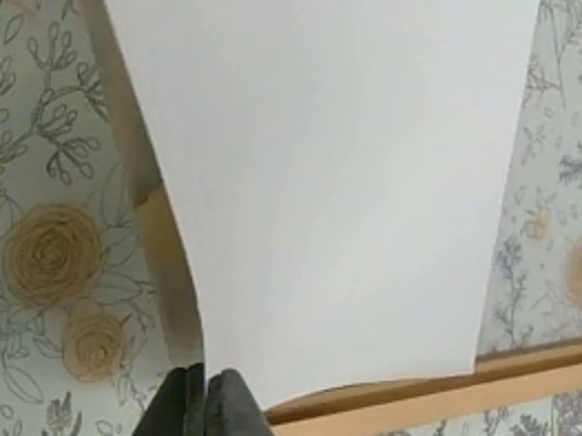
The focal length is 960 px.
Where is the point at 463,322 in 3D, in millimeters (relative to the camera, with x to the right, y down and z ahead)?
(82, 50, 467)

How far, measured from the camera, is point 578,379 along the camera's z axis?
1.697 ft

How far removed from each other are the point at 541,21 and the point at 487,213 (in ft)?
0.30

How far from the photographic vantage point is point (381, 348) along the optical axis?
1.453 ft

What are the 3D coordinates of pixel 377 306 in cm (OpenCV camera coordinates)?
(3.8, 4.0, 43.5)

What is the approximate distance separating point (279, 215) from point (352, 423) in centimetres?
11.0

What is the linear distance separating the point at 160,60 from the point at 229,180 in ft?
0.18

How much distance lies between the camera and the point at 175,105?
355mm

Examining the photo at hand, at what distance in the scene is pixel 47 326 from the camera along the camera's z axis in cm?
34.5

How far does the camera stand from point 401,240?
0.43 m

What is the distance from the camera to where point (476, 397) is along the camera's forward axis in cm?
47.8

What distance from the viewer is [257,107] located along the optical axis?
37.5 centimetres

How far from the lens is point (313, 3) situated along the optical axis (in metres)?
0.38

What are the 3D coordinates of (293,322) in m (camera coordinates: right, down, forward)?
(0.000, 0.045, 0.409)

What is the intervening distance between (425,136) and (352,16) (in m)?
0.07

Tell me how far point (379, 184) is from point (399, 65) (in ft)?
0.17

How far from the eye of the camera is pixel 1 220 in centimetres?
32.6
